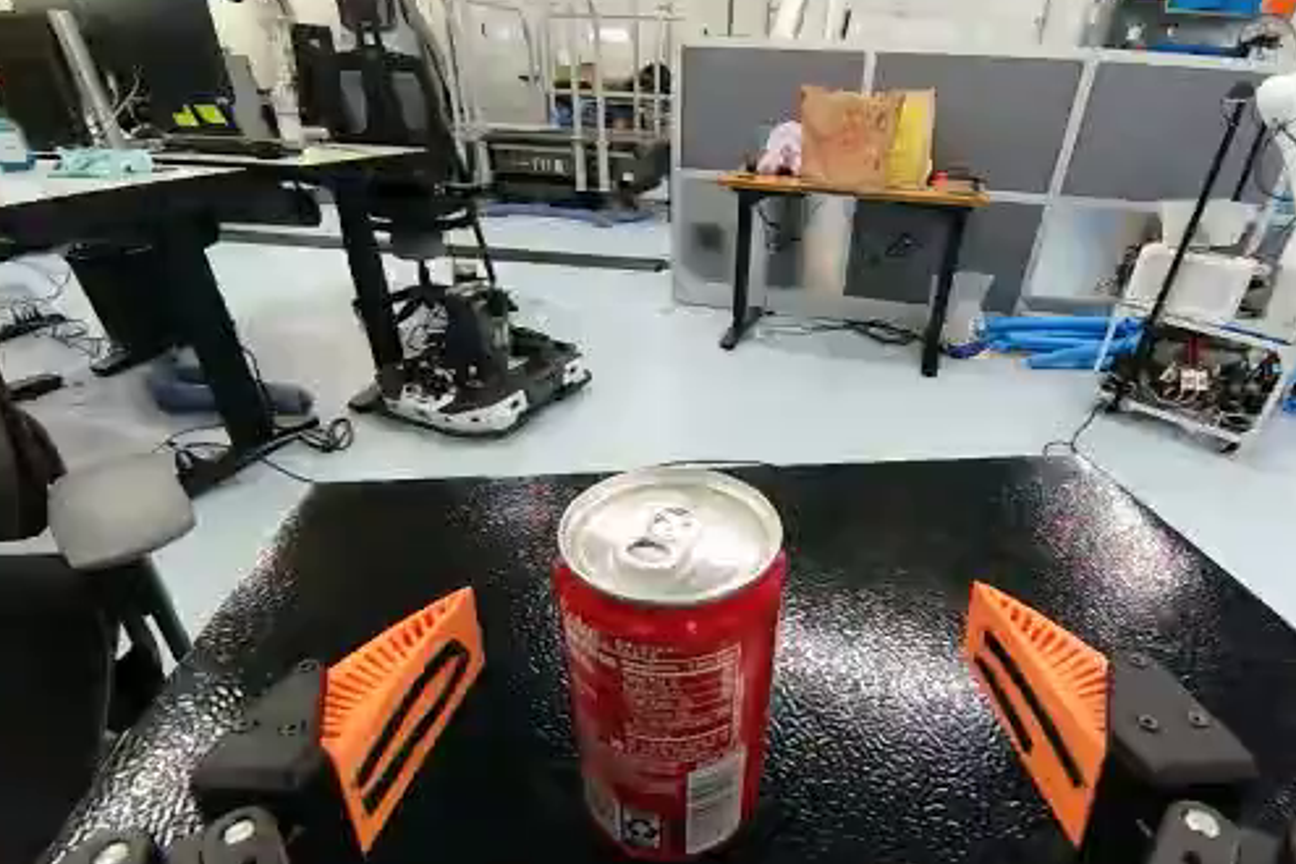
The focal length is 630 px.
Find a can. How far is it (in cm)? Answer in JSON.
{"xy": [674, 692], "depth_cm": 14.4}
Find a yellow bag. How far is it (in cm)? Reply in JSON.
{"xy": [912, 140], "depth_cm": 227.3}
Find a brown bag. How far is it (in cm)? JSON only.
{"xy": [846, 140], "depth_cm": 225.1}
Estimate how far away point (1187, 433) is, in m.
2.325
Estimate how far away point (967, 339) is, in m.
2.860
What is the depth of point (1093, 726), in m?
0.123
